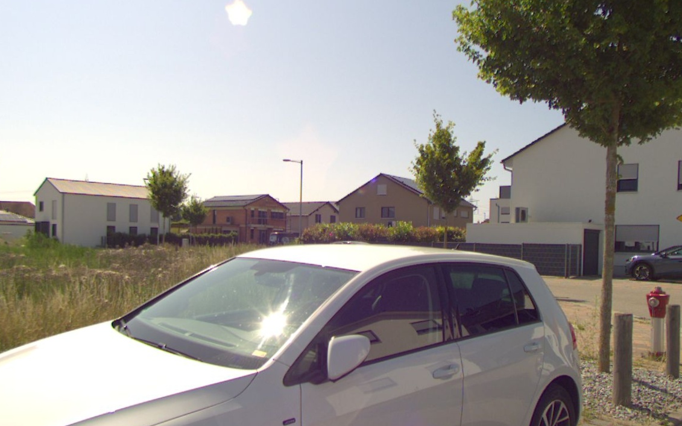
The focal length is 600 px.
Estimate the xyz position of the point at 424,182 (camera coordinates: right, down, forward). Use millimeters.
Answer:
(2908, -1024, 21283)

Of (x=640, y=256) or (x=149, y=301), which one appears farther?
(x=640, y=256)

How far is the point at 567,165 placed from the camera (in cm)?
3168

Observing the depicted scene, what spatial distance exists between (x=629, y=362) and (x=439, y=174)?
1341cm

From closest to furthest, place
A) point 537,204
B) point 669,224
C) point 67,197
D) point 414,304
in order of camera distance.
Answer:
point 414,304 < point 669,224 < point 537,204 < point 67,197

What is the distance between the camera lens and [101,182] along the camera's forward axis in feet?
241

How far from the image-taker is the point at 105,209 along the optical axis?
70026 mm

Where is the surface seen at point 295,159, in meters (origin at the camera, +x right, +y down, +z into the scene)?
(-2.91, -3.23, 38.13)

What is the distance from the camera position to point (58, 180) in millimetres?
69171

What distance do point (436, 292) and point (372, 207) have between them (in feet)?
234

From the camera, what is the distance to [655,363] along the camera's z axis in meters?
7.78

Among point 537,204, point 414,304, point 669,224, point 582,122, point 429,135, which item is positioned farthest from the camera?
point 537,204

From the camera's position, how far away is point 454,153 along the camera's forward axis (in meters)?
21.5

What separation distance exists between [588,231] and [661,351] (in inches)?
855

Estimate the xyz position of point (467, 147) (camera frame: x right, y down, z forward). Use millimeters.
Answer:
(4243, -2112, 20710)

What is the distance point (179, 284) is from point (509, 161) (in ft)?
105

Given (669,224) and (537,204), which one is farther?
(537,204)

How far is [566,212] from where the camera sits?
104 ft

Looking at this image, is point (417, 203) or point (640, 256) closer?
point (640, 256)

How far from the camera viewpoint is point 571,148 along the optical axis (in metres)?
31.6

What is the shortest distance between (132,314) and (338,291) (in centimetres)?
145

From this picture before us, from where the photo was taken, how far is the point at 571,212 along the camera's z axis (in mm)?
31417

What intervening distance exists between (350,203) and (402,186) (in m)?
7.78
